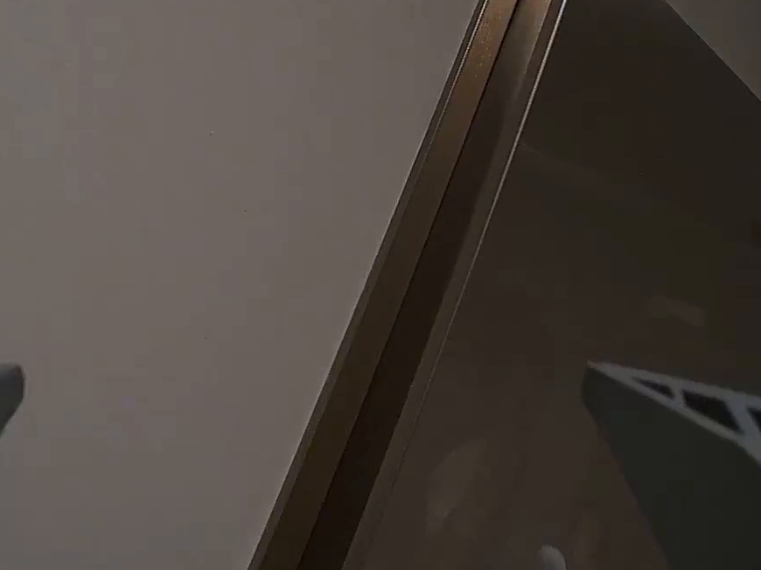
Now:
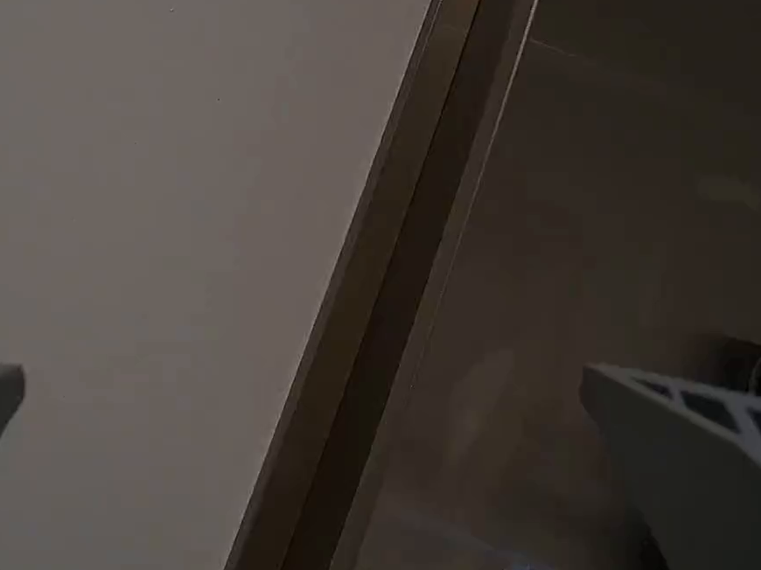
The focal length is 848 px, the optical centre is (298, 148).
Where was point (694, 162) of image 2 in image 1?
[648, 278]
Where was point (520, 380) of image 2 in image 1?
[491, 462]
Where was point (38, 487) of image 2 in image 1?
[73, 532]
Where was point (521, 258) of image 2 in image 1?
[497, 355]
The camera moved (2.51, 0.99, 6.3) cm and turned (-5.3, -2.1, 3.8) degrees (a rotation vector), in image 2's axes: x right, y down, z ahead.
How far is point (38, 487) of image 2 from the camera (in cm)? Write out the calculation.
Same point in image 1: (73, 532)
Lens distortion: too large to triangulate
Depth ≈ 31.8 cm
